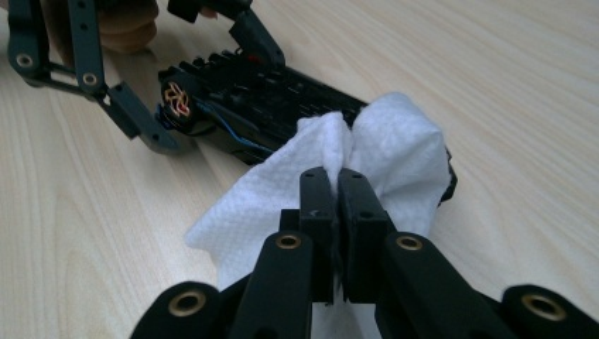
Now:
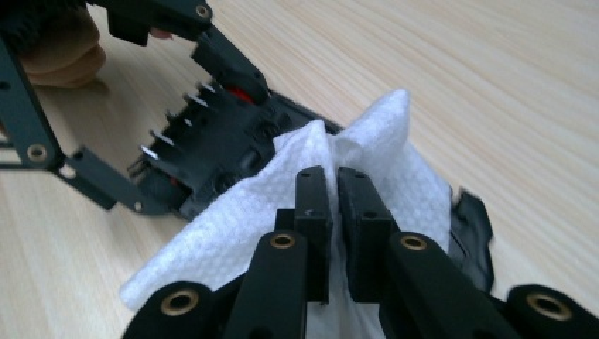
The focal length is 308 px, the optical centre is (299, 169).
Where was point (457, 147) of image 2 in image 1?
[460, 84]
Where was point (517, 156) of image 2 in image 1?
[513, 91]
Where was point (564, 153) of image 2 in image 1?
[556, 89]
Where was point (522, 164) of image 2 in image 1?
[516, 97]
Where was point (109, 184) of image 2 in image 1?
moved
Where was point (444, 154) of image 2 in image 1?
[448, 89]
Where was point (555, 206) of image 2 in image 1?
[542, 128]
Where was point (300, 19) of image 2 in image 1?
out of view
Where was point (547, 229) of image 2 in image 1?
[532, 143]
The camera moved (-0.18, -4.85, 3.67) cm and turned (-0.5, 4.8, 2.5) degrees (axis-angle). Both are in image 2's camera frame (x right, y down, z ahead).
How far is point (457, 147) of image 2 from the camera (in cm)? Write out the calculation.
Match in image 1: (460, 84)
Lens distortion: small
Corrected for the turn = (460, 84) rotated by (0.5, -4.8, -2.5) degrees = (425, 78)
Parallax in y = 78 - 147 = -69 px
Pixels from centre = 78 - 169 = -91 px
Depth = (focal length · move down - pixels from centre · move ahead) / parallax = (308 · (-4.85) - (-91) · 3.67) / (-69) = (-1493.8 - (-333.97)) / (-69) = -1159.83 / (-69) = 16.8 cm
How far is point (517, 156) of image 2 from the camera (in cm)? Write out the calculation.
Match in image 1: (513, 91)
Lens distortion: small
Corrected for the turn = (513, 91) rotated by (0.5, -4.8, -2.5) degrees = (474, 84)
Parallax in y = 84 - 156 = -72 px
Pixels from centre = 84 - 169 = -85 px
Depth = (focal length · move down - pixels from centre · move ahead) / parallax = (308 · (-4.85) - (-85) · 3.67) / (-72) = (-1493.8 - (-311.95)) / (-72) = -1181.85 / (-72) = 16.4 cm
